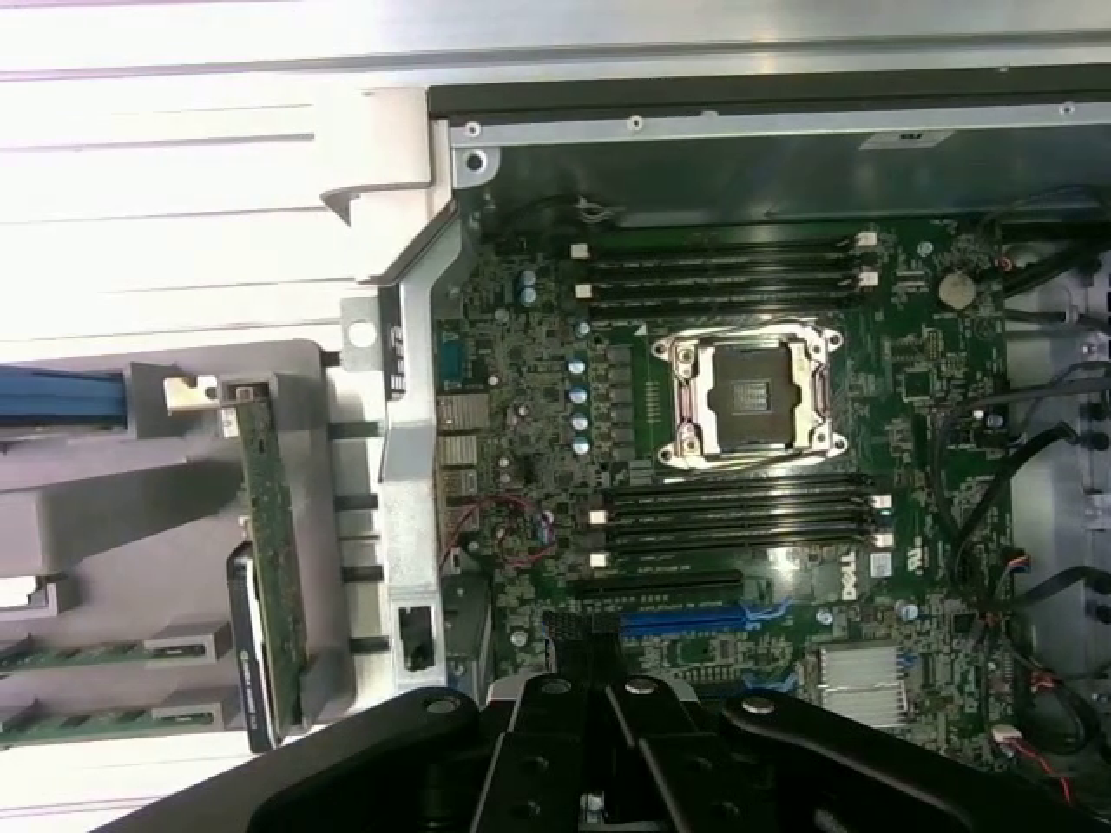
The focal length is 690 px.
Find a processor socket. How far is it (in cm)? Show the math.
Pixel: (750, 394)
Endpoints: (674, 399), (829, 392)
Span in the image = √((829 - 674)² + (399 - 392)²) = 155 px
Real span ≈ 8.3 cm
Distance = focal length × real span / span in the image = 690 × 8.3 / 155 = 36.9 cm
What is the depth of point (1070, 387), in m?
0.331
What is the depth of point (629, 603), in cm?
36.4
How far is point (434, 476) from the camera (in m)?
0.213
